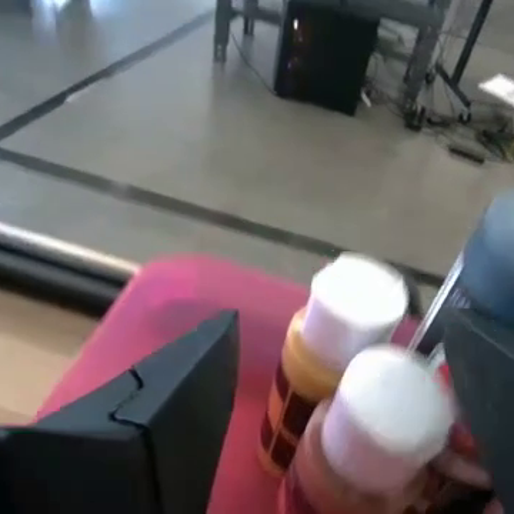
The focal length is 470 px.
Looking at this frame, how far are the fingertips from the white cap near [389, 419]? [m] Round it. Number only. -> 0.02
